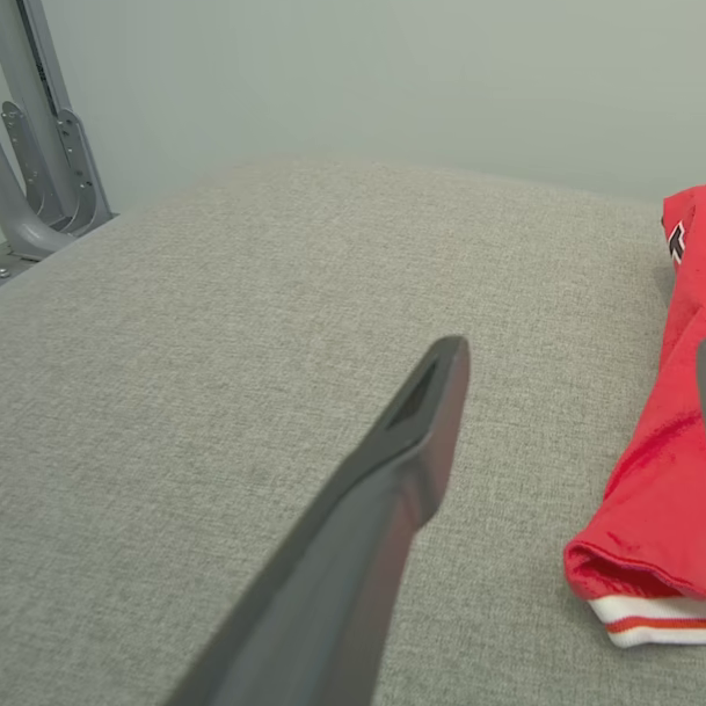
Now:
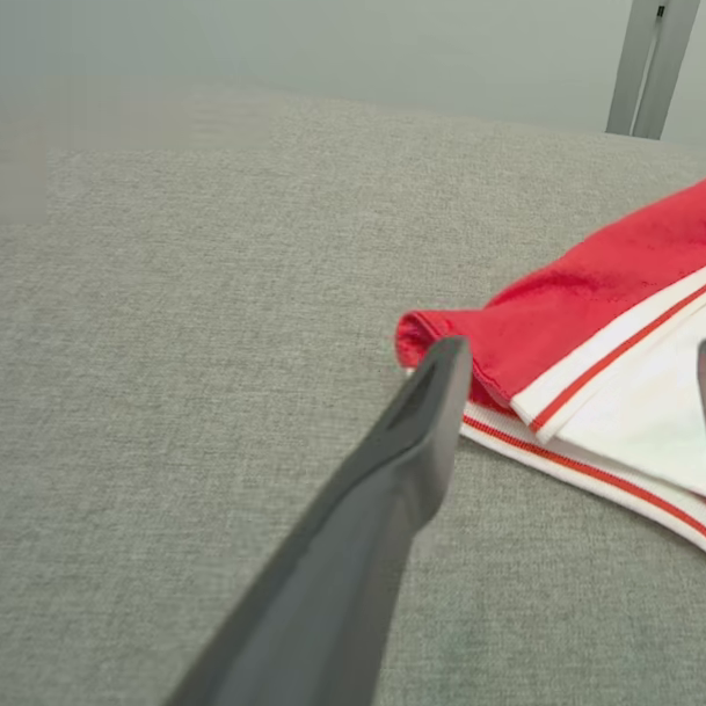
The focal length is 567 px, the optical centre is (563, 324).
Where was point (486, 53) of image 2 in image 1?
[633, 141]
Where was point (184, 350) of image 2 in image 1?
hidden
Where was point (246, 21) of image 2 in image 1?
[431, 106]
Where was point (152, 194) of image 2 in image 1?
[395, 257]
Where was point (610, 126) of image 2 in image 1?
out of view
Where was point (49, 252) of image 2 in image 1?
[327, 298]
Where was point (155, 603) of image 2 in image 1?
[434, 585]
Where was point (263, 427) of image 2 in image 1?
[502, 456]
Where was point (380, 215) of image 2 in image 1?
[574, 288]
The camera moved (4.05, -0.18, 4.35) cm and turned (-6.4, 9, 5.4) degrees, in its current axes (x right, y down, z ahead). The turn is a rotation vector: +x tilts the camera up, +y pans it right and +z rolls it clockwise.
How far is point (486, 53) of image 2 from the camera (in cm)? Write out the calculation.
Match in image 1: (633, 141)
Lens distortion: small
Corrected for the turn = (633, 141) rotated by (6.4, -9, -5.4) degrees = (523, 67)
Shift in x = 523 - 486 = 37 px
Pixels from centre = 523 - 563 = -40 px
Depth = (focal length * move right - pixels from centre * move ahead) / shift = (567 * 4.05 - (-40) * 4.35) / 37 = (2296.35 - (-174)) / 37 = 2470.35 / 37 = 66.8 cm
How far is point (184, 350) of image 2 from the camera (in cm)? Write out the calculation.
Match in image 1: hidden, so can't triangulate
Estimated depth ~ 19.6 cm
